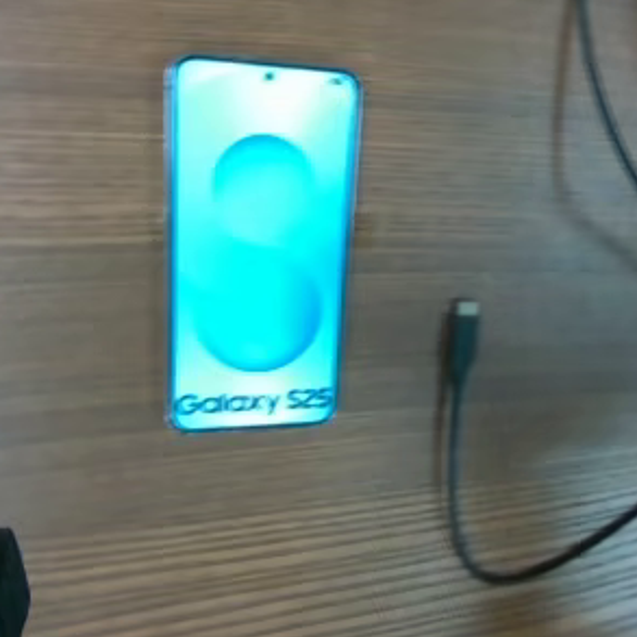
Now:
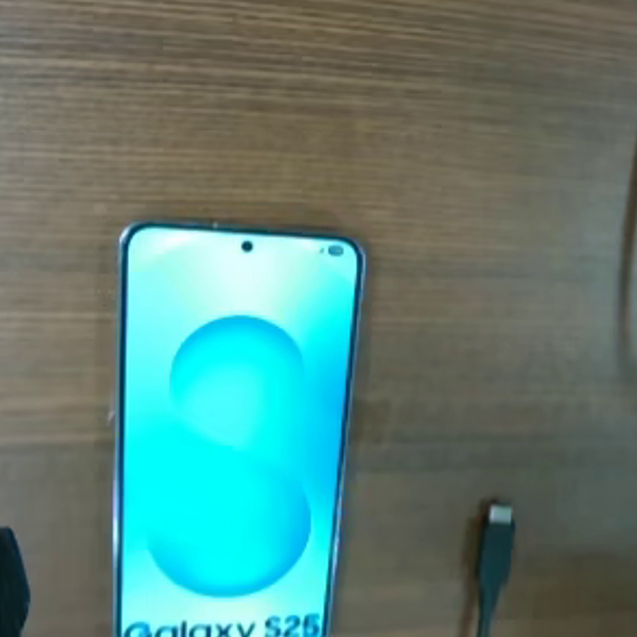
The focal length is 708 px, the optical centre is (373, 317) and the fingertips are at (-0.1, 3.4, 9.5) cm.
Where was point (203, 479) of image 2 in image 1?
[237, 272]
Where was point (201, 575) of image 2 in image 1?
[237, 353]
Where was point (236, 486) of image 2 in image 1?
[263, 279]
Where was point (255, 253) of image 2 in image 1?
[275, 82]
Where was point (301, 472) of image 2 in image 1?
[313, 269]
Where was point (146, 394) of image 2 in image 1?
[193, 199]
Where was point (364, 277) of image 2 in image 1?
[359, 105]
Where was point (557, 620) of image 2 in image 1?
[513, 402]
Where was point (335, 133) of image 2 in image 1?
out of view
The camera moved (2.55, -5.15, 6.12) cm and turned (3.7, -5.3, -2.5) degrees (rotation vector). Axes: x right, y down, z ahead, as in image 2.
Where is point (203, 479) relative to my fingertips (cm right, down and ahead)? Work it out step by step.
Same point in image 1: (237, 272)
Lens distortion: small
With the camera's turn undone = (237, 272) rotated by (-3.7, 5.3, 2.5) degrees = (305, 314)
Shift in y = 314 - 479 = -165 px
Pixels from centre = 314 - 317 = -3 px
Depth = (focal length * move down - pixels from centre * move ahead) / shift = (708 * (-5.15) - (-3) * 6.12) / (-165) = (-3646.2 - (-18.36)) / (-165) = -3627.84 / (-165) = 22.0 cm
Right of the camera = (x - centre x) * depth / focal length = (203 - 373) * 22.0 / 708 = -5.3 cm
Down from the camera = (y - centre y) * depth / focal length = (479 - 317) * 22.0 / 708 = 5.0 cm
Offset = (right, down, depth) - fingertips = (-5.3, 5.0, 22.0) - (-0.1, 3.4, 9.5) = (-5.2, 1.6, 12.5) cm
Would the fingertips close on that exact spot? no
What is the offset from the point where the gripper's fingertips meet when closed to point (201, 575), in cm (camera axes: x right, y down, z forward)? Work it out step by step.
Same point in image 1: (237, 353)
Lens distortion: small
With the camera's turn undone = (237, 353) rotated by (-3.7, 5.3, 2.5) degrees = (301, 394)
Shift in y = 394 - 575 = -181 px
Pixels from centre = 394 - 317 = 77 px
Depth = (focal length * move down - pixels from centre * move ahead) / shift = (708 * (-5.15) - 77 * 6.12) / (-181) = (-3646.2 - 471.24) / (-181) = -4117.44 / (-181) = 22.7 cm
Right of the camera = (x - centre x) * depth / focal length = (201 - 373) * 22.7 / 708 = -5.5 cm
Down from the camera = (y - centre y) * depth / focal length = (575 - 317) * 22.7 / 708 = 8.3 cm
Offset = (right, down, depth) - fingertips = (-5.5, 8.3, 22.7) - (-0.1, 3.4, 9.5) = (-5.4, 4.9, 13.2) cm
Would the fingertips close on that exact spot? no
